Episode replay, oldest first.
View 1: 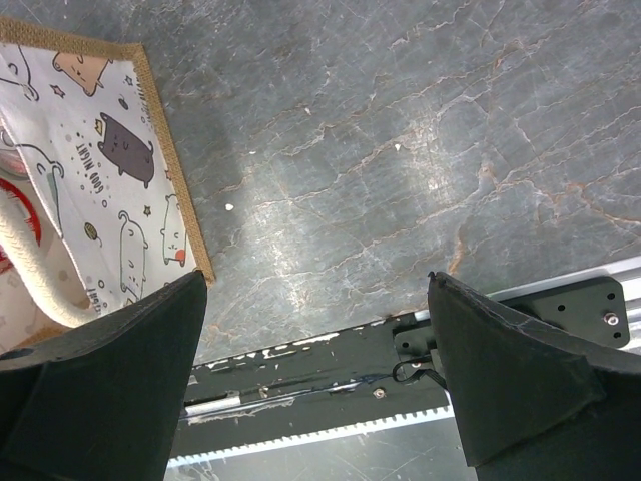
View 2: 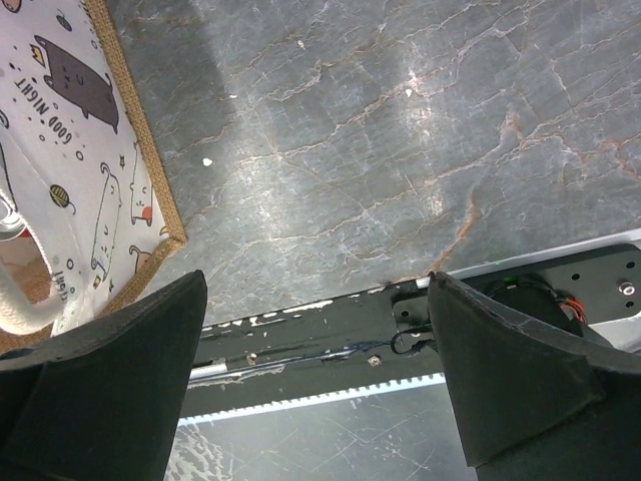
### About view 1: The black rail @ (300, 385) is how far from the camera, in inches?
16.3 in

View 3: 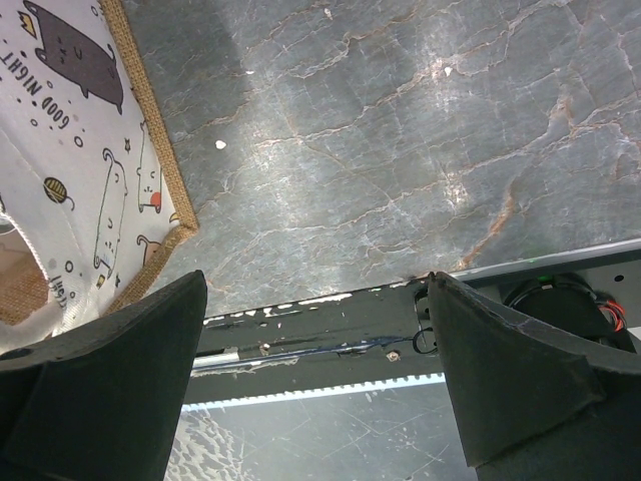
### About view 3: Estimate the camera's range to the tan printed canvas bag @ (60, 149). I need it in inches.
7.1 in

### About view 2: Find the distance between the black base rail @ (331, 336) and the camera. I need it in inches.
14.8 in

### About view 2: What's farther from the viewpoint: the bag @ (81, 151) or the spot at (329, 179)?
the spot at (329, 179)

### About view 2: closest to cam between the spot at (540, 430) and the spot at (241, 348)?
the spot at (540, 430)

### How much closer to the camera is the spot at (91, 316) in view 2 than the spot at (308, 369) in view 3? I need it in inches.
6.5 in

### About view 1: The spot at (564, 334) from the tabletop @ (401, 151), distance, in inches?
10.0 in

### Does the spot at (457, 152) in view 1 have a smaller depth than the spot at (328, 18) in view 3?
no

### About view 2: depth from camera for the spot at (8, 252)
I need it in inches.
12.0 in

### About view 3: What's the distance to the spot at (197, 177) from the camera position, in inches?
11.6 in

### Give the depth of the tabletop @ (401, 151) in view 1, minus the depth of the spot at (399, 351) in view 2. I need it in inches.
-1.9 in

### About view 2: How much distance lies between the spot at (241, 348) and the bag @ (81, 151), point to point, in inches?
9.6 in

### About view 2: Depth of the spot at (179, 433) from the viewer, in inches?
18.4 in

